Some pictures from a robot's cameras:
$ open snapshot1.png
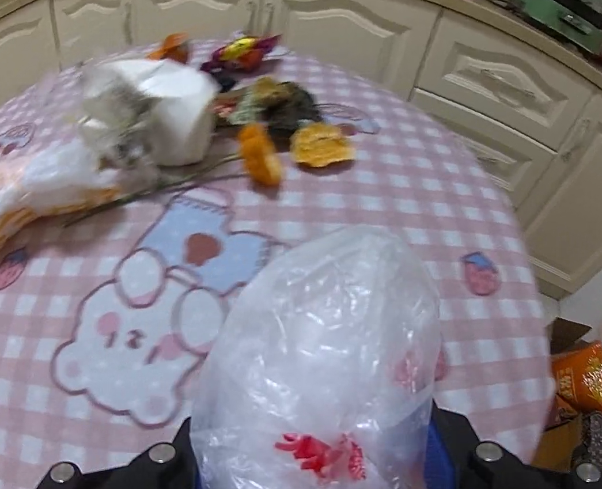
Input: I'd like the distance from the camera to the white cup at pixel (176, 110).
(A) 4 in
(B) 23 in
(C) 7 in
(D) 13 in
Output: (C) 7 in
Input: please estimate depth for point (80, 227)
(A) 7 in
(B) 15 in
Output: (A) 7 in
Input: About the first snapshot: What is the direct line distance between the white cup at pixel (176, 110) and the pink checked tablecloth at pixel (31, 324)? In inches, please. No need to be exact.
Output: 5 in.
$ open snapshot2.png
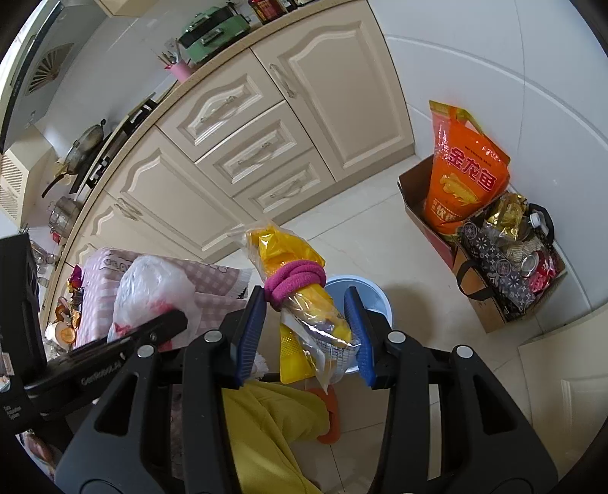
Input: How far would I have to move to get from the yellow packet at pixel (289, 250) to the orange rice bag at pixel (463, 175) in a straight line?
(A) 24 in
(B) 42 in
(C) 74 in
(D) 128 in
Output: (A) 24 in
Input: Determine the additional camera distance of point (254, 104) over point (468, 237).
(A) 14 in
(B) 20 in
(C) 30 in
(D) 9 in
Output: (D) 9 in
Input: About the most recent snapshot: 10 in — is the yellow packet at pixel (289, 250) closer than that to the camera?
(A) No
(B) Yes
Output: (B) Yes
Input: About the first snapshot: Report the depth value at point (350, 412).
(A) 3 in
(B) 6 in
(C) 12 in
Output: (A) 3 in
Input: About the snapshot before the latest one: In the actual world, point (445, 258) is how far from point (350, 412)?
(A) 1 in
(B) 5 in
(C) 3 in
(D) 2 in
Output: (B) 5 in
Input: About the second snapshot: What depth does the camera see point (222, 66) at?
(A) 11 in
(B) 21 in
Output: (B) 21 in
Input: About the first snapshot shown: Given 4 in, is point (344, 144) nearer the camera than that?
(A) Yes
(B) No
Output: (B) No
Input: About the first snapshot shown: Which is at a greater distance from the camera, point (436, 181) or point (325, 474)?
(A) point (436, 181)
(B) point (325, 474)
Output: (A) point (436, 181)
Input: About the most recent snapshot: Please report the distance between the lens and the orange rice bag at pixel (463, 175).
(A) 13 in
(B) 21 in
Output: (B) 21 in
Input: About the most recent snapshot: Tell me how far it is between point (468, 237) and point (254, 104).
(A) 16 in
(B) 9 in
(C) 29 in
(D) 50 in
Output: (C) 29 in
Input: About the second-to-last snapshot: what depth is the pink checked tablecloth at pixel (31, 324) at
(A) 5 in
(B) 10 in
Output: (A) 5 in
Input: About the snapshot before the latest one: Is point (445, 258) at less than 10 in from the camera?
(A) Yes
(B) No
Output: (A) Yes
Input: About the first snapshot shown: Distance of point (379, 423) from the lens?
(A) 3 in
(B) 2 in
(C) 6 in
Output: (A) 3 in
